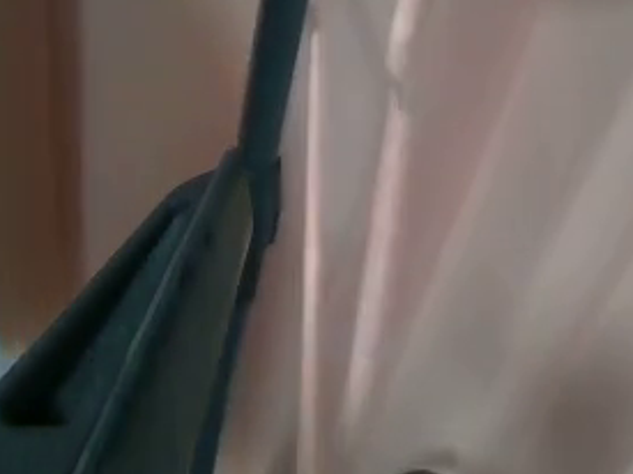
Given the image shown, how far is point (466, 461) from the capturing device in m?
0.84

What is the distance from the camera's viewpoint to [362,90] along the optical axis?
568 mm

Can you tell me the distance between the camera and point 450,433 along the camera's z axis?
814 millimetres

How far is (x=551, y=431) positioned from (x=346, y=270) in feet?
0.98

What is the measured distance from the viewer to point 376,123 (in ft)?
1.91

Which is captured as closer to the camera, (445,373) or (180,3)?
(180,3)

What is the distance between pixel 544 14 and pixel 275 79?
0.25 metres

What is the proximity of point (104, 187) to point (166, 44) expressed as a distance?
6.35 inches

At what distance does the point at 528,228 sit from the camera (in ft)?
2.00

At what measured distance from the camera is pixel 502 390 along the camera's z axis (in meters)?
0.75

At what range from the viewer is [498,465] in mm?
829

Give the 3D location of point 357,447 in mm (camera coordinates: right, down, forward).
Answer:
(50, 241, 871)

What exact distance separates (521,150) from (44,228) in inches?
17.58

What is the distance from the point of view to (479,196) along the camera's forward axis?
0.60 metres

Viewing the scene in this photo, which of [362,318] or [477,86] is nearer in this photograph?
[477,86]

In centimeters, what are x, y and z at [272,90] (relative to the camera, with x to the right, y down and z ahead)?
(-1.7, -6.2, 33.0)

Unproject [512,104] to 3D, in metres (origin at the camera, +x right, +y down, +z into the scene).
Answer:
(0.144, -0.097, 0.537)

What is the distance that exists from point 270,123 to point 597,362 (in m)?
0.49

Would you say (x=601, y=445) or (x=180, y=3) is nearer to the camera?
(x=180, y=3)

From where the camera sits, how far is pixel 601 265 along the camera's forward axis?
24.19 inches

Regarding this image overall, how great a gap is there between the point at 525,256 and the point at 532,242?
0.056ft
